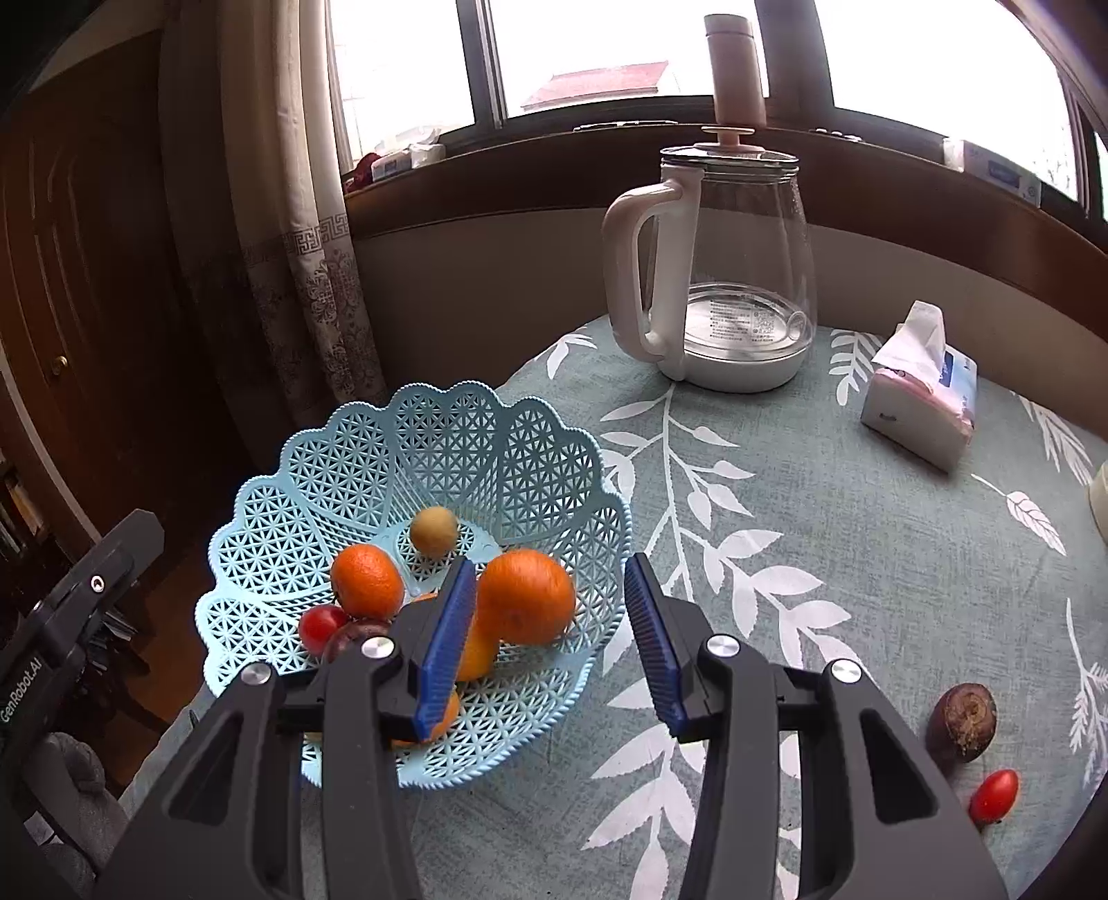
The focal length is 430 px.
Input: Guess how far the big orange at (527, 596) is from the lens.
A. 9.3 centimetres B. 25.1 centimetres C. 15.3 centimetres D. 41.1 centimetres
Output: C. 15.3 centimetres
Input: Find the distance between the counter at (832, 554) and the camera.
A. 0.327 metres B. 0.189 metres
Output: B. 0.189 metres
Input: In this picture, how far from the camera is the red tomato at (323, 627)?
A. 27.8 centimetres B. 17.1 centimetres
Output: B. 17.1 centimetres
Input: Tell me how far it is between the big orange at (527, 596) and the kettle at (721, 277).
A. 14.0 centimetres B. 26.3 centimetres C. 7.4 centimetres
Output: B. 26.3 centimetres
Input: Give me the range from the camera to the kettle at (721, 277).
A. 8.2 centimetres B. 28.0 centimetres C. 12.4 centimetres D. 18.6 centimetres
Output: B. 28.0 centimetres
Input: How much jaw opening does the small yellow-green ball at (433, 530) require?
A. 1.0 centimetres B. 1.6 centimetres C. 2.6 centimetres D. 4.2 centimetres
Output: C. 2.6 centimetres
